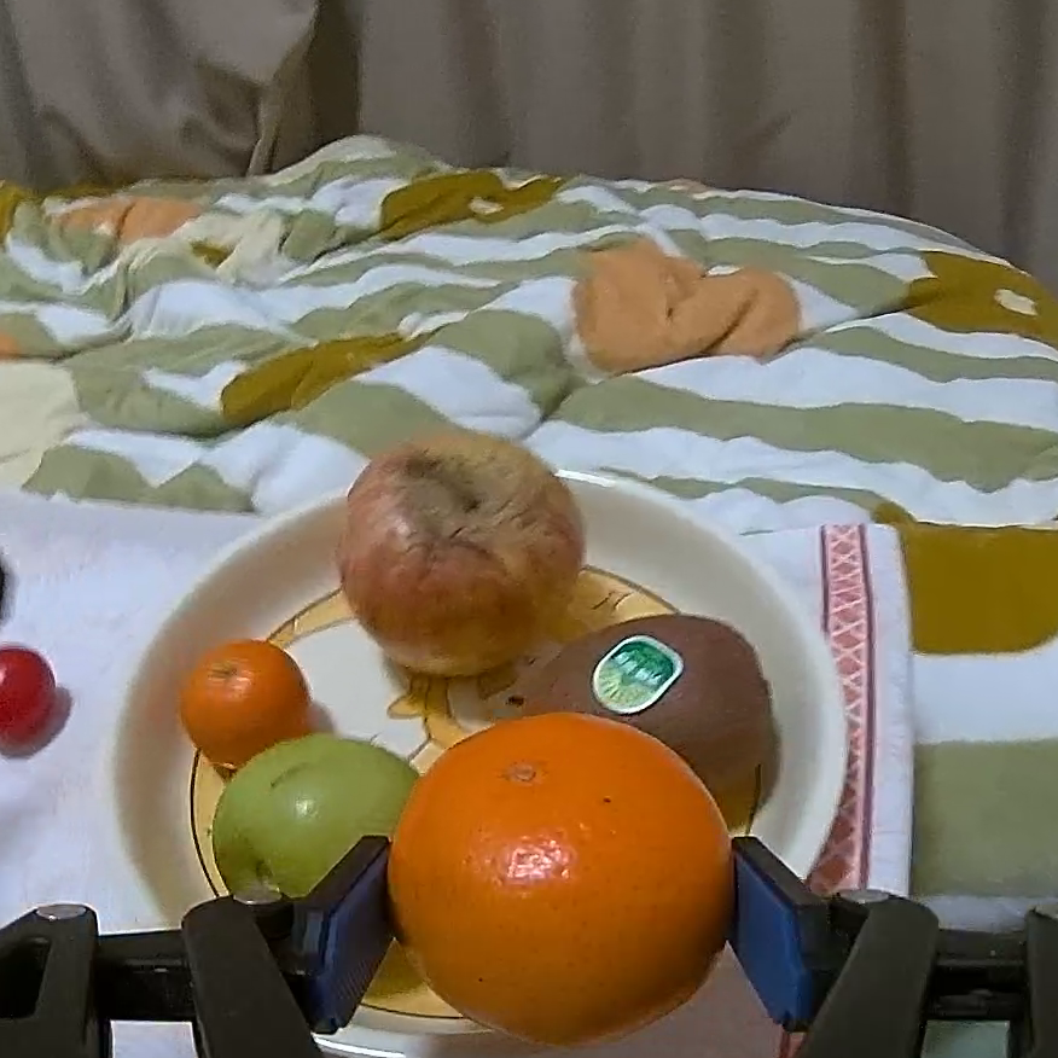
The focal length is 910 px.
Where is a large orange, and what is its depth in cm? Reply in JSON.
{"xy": [557, 870], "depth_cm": 11.4}
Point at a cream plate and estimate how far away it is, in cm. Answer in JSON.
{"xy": [651, 553], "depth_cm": 29.0}
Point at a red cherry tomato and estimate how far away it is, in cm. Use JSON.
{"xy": [13, 690], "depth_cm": 25.8}
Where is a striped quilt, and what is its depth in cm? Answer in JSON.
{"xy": [766, 358], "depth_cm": 77.7}
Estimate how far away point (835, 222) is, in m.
1.010
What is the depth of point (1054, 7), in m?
0.837
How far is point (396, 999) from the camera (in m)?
0.195
